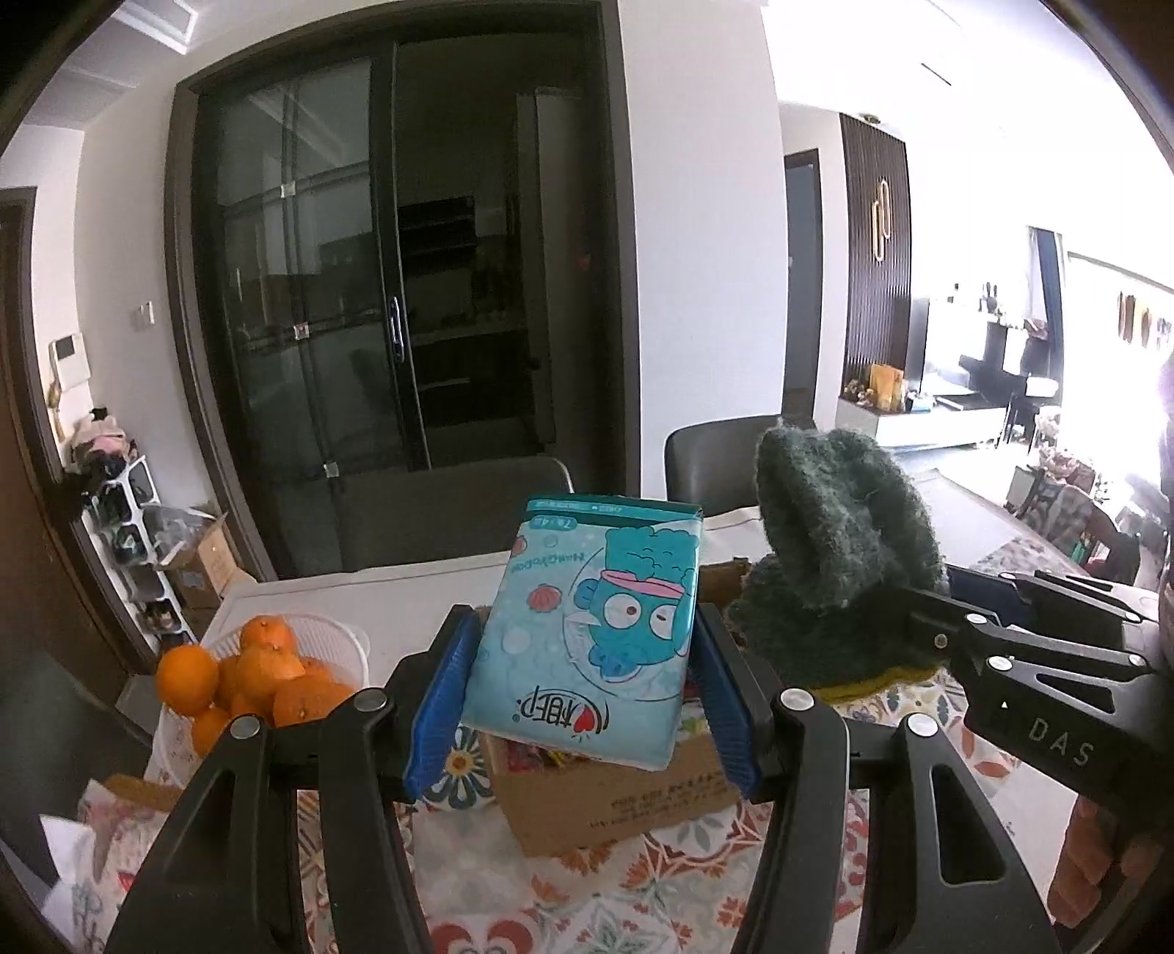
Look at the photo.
The tissue pack at 588,632 width? Tell me briefly. Roughly 50 millimeters.
From the camera, how far is the tissue pack at 588,632? Answer in a sentence. It's about 104 millimeters away.
Please report the distance between the lens and the cardboard box at 617,793. Answer in a sentence. It's roughly 228 millimeters from the lens.
how far is it the tissue pack at 588,632 to the cardboard box at 617,793
Tell me briefly. Estimated: 192 millimeters.
